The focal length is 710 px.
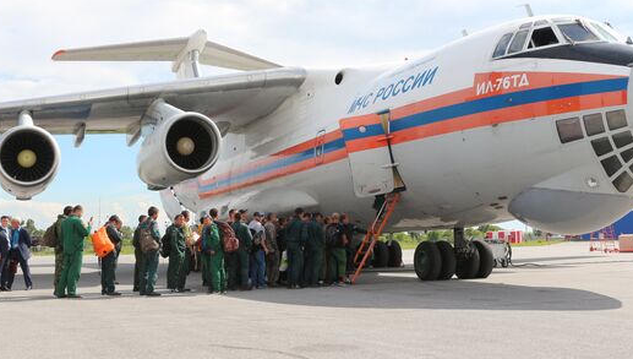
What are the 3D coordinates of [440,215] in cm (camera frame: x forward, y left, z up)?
(1046, -183, -53)

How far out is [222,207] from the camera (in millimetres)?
15003

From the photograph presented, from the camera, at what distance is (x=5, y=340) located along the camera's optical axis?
5.49 m

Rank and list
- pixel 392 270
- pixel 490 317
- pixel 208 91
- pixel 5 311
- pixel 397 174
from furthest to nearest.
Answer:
pixel 392 270
pixel 208 91
pixel 397 174
pixel 5 311
pixel 490 317

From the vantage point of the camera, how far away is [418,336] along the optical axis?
5.25 meters

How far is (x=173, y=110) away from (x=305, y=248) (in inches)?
127

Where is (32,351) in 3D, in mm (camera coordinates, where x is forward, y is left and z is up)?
(4939, 1933, -1166)

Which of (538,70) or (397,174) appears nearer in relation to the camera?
(538,70)

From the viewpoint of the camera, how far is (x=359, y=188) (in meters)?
10.6

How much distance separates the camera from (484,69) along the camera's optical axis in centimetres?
865

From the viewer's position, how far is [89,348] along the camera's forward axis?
4.98m

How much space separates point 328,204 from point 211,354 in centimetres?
752

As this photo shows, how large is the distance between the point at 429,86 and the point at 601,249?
2236 centimetres

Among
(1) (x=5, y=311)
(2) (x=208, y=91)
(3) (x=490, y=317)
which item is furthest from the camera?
(2) (x=208, y=91)

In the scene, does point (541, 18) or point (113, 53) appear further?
point (113, 53)

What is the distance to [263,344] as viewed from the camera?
4.99m

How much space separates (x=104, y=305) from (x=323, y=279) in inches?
146

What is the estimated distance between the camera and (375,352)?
462cm

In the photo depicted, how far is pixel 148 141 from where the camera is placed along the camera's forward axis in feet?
38.2

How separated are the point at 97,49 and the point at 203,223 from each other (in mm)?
6737

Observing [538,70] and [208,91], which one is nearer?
[538,70]

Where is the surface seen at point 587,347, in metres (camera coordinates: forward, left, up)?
(4.65, -1.79, -1.11)

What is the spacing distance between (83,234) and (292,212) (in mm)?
4088
